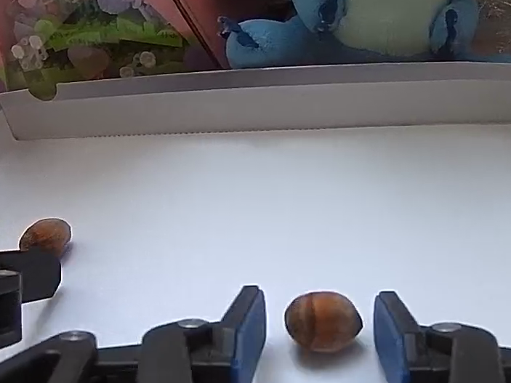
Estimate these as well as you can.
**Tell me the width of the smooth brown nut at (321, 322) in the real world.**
I'd estimate 2.4 centimeters.

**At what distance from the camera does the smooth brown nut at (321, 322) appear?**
Depth: 15.7 centimeters.

